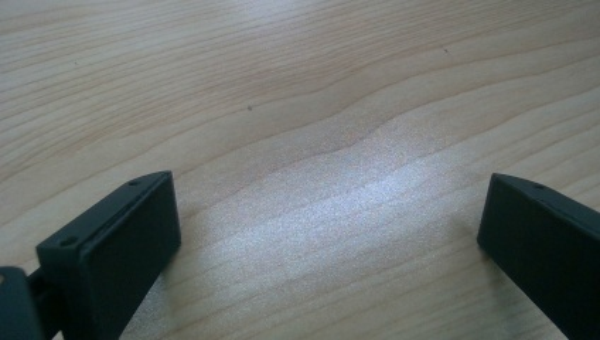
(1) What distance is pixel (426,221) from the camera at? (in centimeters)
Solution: 10.0 cm
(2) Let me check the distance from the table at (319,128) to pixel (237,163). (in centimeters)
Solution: 3.3 cm
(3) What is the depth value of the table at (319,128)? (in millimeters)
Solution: 115 mm
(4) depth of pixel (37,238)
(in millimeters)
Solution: 97 mm
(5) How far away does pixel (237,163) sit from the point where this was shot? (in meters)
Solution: 0.109 m
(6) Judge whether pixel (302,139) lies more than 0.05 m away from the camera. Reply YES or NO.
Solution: YES
